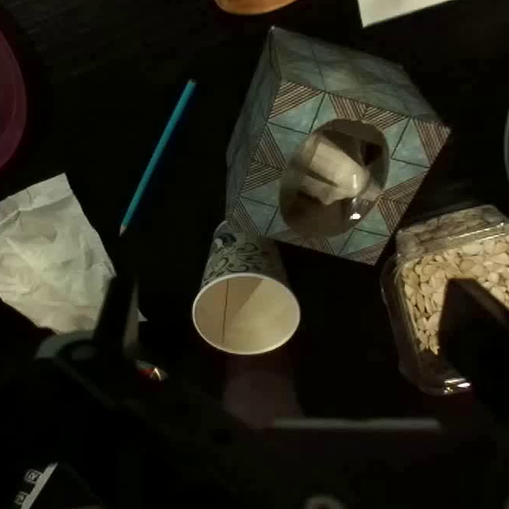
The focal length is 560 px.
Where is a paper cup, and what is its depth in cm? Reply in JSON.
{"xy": [245, 311], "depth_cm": 52.6}
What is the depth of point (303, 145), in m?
0.37
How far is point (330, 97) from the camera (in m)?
0.34
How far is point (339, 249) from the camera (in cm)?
40.2
